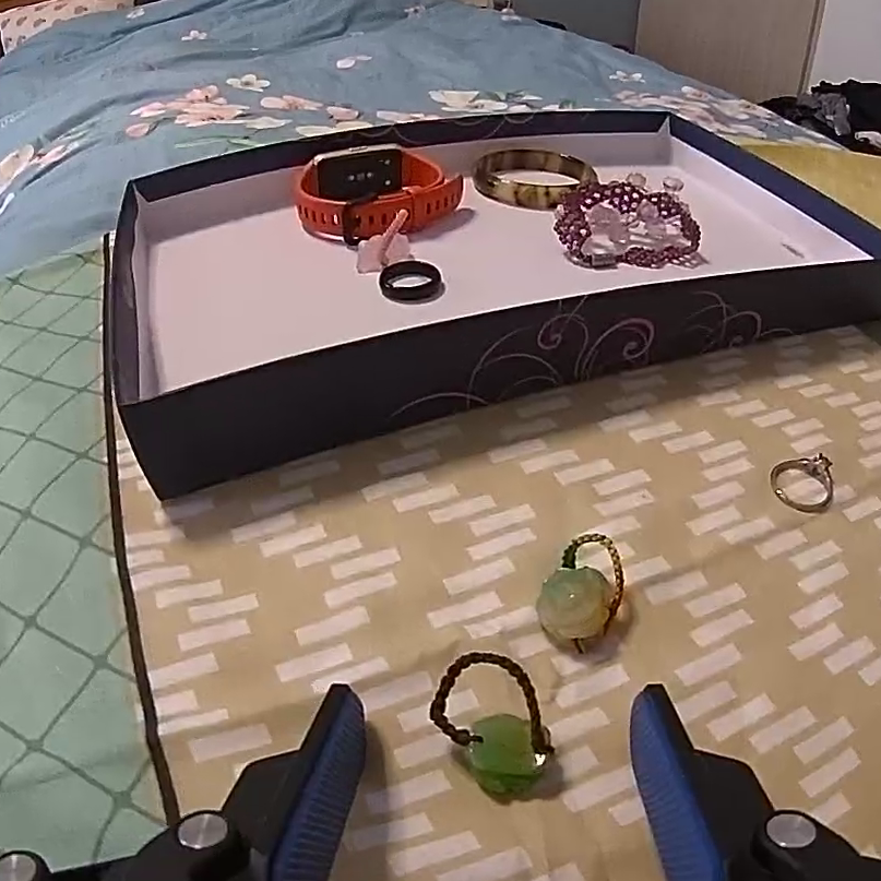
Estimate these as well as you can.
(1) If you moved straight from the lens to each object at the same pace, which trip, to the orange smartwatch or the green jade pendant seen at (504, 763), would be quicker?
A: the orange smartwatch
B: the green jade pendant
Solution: B
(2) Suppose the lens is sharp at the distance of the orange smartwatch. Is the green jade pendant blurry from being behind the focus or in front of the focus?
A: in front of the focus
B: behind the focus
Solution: A
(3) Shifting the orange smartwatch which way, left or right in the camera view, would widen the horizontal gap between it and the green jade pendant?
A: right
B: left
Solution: B
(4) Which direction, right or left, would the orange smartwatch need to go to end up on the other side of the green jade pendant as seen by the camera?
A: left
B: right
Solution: B
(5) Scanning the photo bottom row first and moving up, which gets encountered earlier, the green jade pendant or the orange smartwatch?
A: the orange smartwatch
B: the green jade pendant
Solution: B
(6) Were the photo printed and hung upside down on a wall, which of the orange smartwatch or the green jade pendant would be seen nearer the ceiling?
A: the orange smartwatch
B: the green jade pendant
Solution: B
